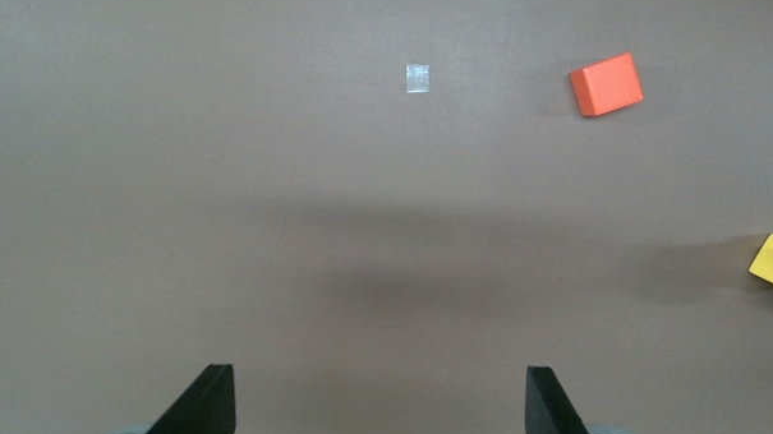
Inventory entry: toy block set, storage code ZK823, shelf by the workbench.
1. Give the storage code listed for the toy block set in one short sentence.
The storage code for the toy block set is ZK823.
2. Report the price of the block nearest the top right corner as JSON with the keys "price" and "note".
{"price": null, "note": "The price can't be told from the photo."}
3. Gripper-frame vertical error to the orange-red cube at pixel (x=603, y=84)? (Unit: mm)
up 137
4. Advance the TCP 800 millimeters along its approach direction: would it remain short of the orange-red cube at pixel (x=603, y=84)? (Y/N)
N
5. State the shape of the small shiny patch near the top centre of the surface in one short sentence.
The shiny patch is rectangular.
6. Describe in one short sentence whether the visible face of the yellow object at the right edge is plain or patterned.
The visible face of the yellow object is plain, with no pattern.
7. Could you tell me how far to the left or right the orange-red cube at pixel (x=603, y=84) is from the fingers? (Unit: mm)
right 197
